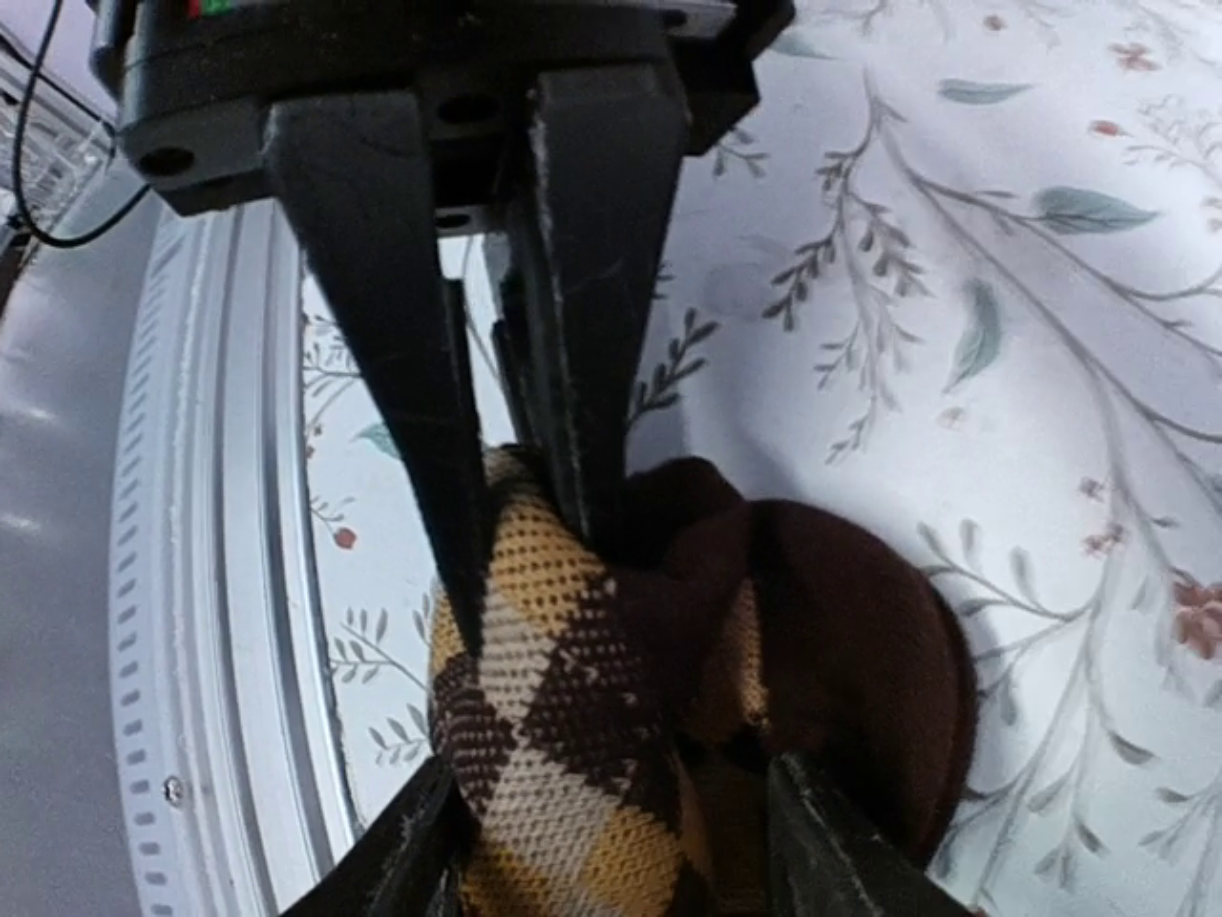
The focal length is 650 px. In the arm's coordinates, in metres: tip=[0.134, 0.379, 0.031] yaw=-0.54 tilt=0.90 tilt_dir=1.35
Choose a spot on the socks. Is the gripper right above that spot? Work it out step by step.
Socks: pixel (573, 765)
Where the gripper would land: (622, 786)
Gap right in the picture ≈ 0.003 m
Gap up in the picture ≈ 0.005 m
Picture right, in the arm's axes = (cos(yaw), sin(yaw)) = (cos(-0.54), sin(-0.54)) = (0.858, -0.514)
Picture up, in the arm's axes = (-sin(yaw), cos(yaw)) = (0.514, 0.858)
Move = gap right × picture right + gap up × picture up = 0.003 × (0.858, -0.514) + 0.005 × (0.514, 0.858) = (0.005, 0.003) m
Goal = tip + move = (0.134, 0.379) + (0.005, 0.003) = (0.139, 0.382) m
Distance to move = √(0.005² + 0.003²) = 0.006 m
Lined up (within 0.02 m)? 0.006 < 0.02, so yes
